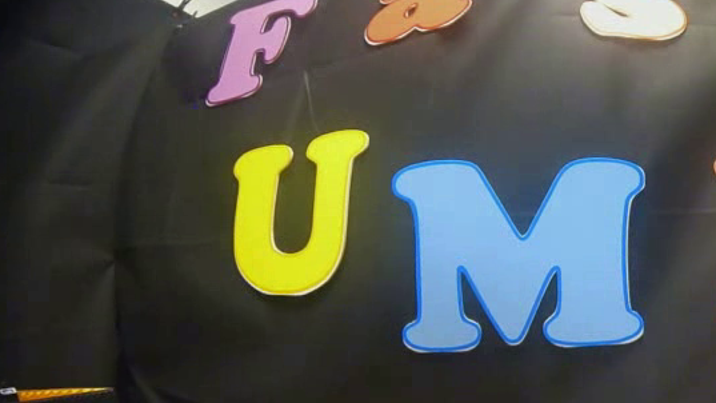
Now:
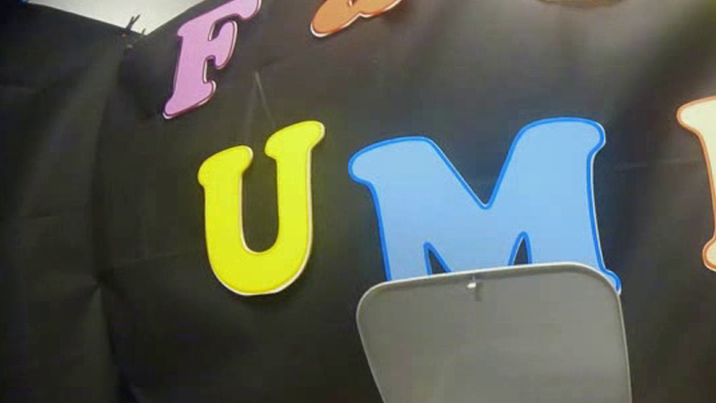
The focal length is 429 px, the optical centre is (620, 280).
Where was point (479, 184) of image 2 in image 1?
[518, 215]
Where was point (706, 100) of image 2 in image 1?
out of view
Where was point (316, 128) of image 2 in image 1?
[361, 138]
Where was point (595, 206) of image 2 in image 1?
[627, 248]
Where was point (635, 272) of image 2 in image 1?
[658, 315]
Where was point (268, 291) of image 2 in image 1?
[292, 293]
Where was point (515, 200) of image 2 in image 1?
[551, 235]
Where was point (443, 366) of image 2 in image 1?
moved
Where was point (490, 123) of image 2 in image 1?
[534, 154]
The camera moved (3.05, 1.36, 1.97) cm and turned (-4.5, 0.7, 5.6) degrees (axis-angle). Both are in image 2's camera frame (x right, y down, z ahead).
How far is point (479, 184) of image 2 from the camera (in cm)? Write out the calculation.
In image 1: (518, 215)
Lens distortion: too large to triangulate
Depth: about 52.1 cm
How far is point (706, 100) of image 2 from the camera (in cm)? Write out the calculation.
In image 1: out of view, so can't triangulate
Depth: about 56.6 cm
